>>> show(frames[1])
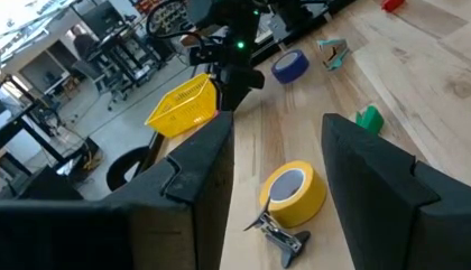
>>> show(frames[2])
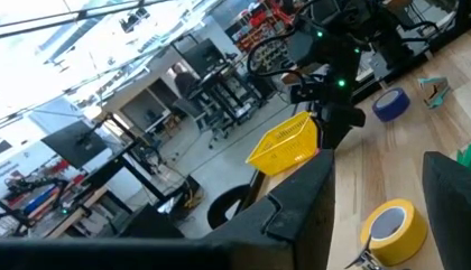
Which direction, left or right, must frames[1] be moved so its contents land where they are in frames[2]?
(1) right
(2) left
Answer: 1
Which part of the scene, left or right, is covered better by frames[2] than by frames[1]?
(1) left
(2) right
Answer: 1
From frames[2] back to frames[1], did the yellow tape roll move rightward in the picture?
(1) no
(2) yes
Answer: 1
